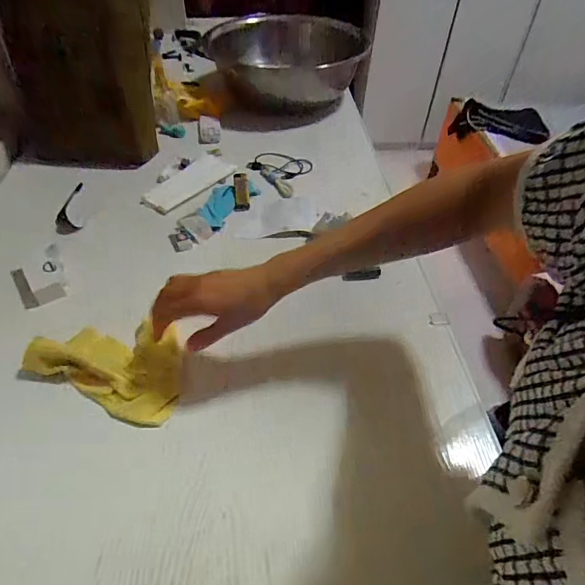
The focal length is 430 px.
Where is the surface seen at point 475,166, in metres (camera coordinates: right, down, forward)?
(0.167, -0.115, 0.397)

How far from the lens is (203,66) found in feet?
3.91

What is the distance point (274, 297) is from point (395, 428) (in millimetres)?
209

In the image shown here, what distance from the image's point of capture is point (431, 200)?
41.6 centimetres

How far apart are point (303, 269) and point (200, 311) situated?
0.368ft

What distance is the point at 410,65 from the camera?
1.33 metres

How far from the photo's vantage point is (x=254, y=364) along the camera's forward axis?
1.650 ft

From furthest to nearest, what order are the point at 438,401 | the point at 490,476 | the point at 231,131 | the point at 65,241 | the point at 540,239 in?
the point at 231,131
the point at 65,241
the point at 438,401
the point at 540,239
the point at 490,476

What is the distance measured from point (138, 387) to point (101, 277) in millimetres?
317

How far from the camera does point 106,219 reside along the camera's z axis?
0.70m

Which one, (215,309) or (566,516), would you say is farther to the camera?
(215,309)

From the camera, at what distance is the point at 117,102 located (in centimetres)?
86.5

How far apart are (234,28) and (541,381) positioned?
1144 mm

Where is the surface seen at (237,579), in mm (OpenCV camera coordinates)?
(-49, 254, 372)

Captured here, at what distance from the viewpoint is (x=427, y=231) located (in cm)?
42.5

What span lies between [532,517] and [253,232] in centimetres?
54.6

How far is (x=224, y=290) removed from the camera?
43.2cm

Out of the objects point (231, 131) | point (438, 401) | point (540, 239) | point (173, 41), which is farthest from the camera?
point (173, 41)

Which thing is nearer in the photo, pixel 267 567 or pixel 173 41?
pixel 267 567

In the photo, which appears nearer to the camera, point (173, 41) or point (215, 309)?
point (215, 309)

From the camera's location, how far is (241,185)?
0.76m

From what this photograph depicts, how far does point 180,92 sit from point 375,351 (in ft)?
2.58

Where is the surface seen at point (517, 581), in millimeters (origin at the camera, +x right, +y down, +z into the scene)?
(117, 150, 221)
